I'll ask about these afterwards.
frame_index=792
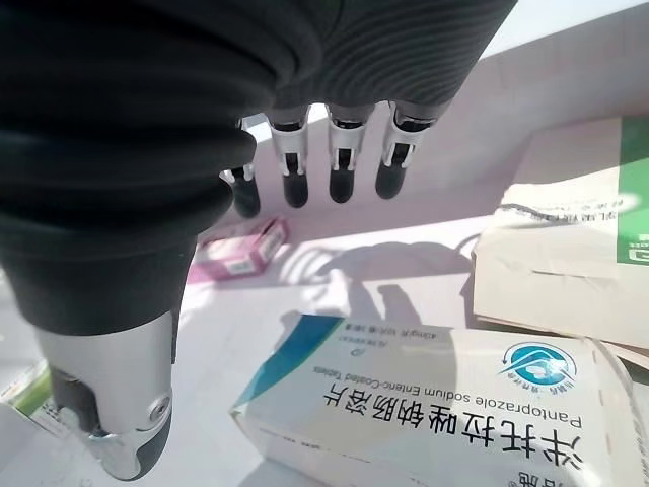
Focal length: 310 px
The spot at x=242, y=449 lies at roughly 13.4 centimeters from the camera.
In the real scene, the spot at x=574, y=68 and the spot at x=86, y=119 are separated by 32.8 centimeters, point to point.
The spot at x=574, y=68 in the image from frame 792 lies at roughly 23.9 centimeters from the camera.
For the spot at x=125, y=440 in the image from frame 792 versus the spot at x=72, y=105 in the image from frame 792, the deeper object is the spot at x=125, y=440 in the image from frame 792.
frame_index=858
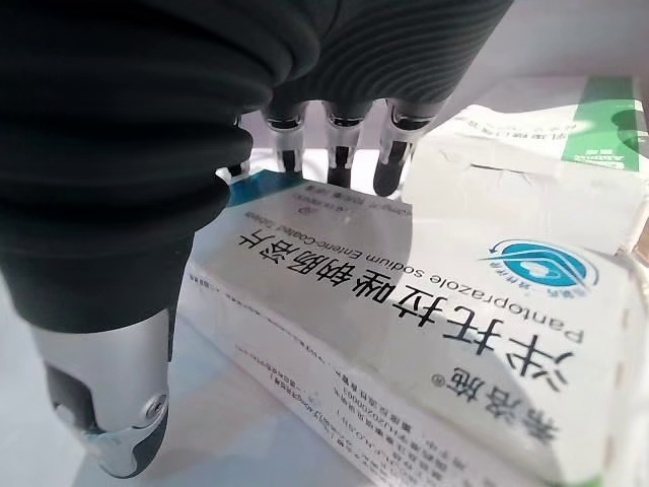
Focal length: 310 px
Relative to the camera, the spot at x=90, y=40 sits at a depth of 3.1 centimeters.
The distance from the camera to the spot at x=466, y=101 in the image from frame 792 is 27.5 centimeters.
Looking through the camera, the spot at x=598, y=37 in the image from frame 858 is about 23.5 centimeters away.
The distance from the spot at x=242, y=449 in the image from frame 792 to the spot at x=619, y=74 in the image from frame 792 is 35.7 centimeters.
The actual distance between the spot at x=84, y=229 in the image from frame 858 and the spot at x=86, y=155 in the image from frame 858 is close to 0.9 centimeters.
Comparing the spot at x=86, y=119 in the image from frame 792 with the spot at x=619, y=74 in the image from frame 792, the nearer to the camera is the spot at x=86, y=119 in the image from frame 792.
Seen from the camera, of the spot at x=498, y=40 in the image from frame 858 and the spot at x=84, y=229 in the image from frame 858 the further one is the spot at x=498, y=40 in the image from frame 858.
